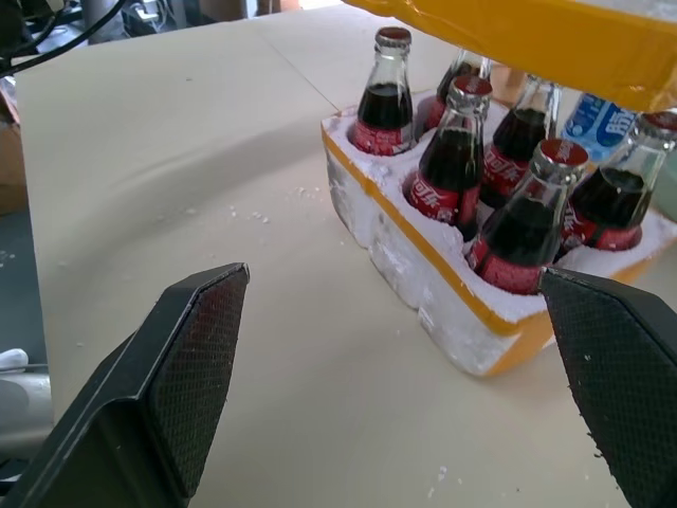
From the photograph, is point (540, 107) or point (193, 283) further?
point (540, 107)

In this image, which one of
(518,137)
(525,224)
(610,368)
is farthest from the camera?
(518,137)

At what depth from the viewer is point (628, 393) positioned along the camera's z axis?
2.69 inches

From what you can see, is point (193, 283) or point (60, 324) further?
point (60, 324)

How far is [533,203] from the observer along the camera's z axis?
0.238m

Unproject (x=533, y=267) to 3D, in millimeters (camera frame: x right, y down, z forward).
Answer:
(122, 9, 254)

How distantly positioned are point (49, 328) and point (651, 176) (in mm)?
479

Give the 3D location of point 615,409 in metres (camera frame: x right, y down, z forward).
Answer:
(0.049, 0.027, 0.071)

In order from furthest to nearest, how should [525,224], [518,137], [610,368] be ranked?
[518,137]
[525,224]
[610,368]

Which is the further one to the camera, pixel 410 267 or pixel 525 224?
pixel 410 267

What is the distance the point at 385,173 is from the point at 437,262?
0.293 ft

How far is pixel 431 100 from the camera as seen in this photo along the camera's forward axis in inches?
14.91

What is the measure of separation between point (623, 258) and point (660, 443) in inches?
10.24

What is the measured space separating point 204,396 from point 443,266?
22.4 centimetres

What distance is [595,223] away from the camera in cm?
28.0

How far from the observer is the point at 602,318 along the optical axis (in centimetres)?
7.7

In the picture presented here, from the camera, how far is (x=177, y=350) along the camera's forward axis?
2.52 inches

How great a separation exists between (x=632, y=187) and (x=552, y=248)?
69 mm

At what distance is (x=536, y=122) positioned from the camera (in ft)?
1.016

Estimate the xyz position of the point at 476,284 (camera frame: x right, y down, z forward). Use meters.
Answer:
(0.089, 0.019, 0.261)

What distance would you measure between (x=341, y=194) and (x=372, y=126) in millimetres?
72

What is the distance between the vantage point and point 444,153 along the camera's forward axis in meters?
0.286

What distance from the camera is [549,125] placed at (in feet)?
1.029
